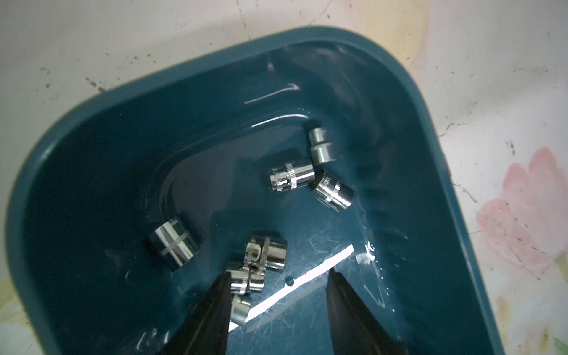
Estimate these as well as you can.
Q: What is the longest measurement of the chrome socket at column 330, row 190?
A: 2.9 cm
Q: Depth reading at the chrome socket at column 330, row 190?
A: 13.3 cm
